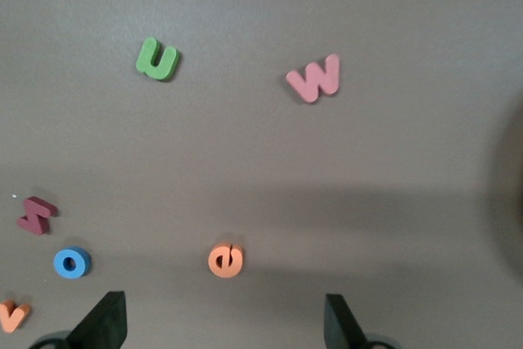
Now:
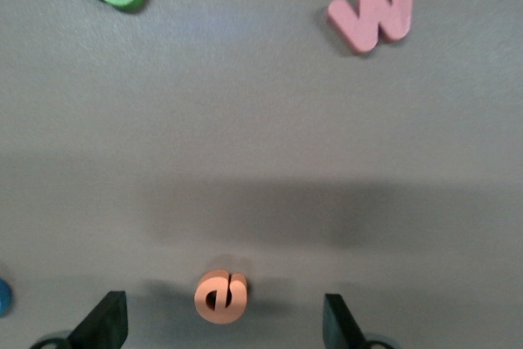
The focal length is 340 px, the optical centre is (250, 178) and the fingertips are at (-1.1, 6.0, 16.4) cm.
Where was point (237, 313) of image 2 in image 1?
[236, 270]
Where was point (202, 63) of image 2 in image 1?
[209, 110]
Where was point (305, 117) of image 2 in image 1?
[276, 143]
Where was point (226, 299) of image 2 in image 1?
[228, 260]
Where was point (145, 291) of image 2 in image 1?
[175, 257]
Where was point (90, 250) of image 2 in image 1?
[140, 231]
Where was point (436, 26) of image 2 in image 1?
[356, 85]
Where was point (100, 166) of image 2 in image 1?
[145, 177]
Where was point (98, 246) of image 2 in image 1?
[145, 228]
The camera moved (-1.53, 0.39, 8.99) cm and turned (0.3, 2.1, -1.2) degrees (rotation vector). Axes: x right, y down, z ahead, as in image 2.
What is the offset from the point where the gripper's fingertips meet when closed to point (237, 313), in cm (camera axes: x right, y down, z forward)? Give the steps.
In image 1: (236, 270)
Lens distortion: small
With the camera's turn undone = (236, 270) rotated by (-0.3, -2.1, 1.2) degrees = (222, 272)
Disparity in y = 272 − 313 = -41 px
Pixels from centre = 272 − 178 = 94 px
Depth = (focal length × move down − pixels from centre × move ahead) ÷ disparity = (340 × 0.39 − 94 × 8.99) ÷ (-41) = (132.6 − 845.06) ÷ (-41) = -712.46 ÷ (-41) = 17.4 cm
Right of the camera = (x − centre x) × depth ÷ focal length = (237 − 250) × 17.4 ÷ 340 = -0.7 cm
Down from the camera = (y − centre y) × depth ÷ focal length = (313 − 178) × 17.4 ÷ 340 = 6.9 cm
Offset = (right, down, depth) − fingertips = (-0.7, 6.9, 17.4) − (-1.1, 6.0, 16.4) = (0.4, 0.9, 1.0) cm
Between the fingers? maybe
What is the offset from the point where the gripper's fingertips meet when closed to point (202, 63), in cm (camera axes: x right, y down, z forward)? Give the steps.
In image 1: (209, 110)
Lens distortion: small
With the camera's turn undone = (209, 110) rotated by (-0.3, -2.1, 1.2) degrees = (198, 111)
Disparity in y = 111 − 63 = 48 px
Pixels from centre = 111 − 178 = -67 px
Depth = (focal length × move down − pixels from centre × move ahead) ÷ disparity = (340 × 0.39 − (-67) × 8.99) ÷ 48 = (132.6 − (-602.33)) ÷ 48 = 734.93 ÷ 48 = 15.3 cm
Right of the camera = (x − centre x) × depth ÷ focal length = (202 − 250) × 15.3 ÷ 340 = -2.2 cm
Down from the camera = (y − centre y) × depth ÷ focal length = (63 − 178) × 15.3 ÷ 340 = -5.2 cm
Offset = (right, down, depth) − fingertips = (-2.2, -5.2, 15.3) − (-1.1, 6.0, 16.4) = (-1.1, -11.2, -1.1) cm
Between the fingers? no
